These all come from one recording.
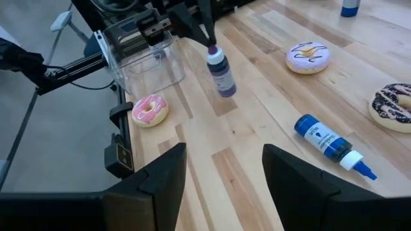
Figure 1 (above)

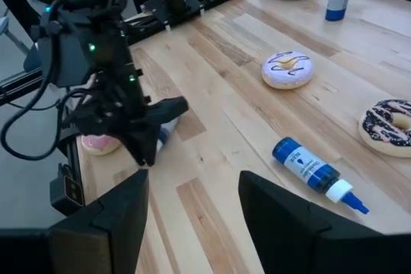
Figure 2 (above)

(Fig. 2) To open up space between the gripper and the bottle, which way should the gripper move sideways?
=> left
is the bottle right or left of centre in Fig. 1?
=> right
